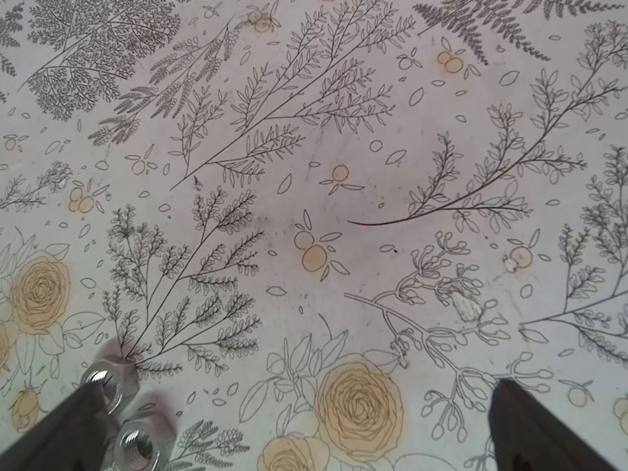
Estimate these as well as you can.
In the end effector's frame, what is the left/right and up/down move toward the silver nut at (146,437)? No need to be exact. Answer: left: 0.07 metres, then down: 0.10 metres
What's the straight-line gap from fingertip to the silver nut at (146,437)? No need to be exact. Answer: approximately 0.14 metres
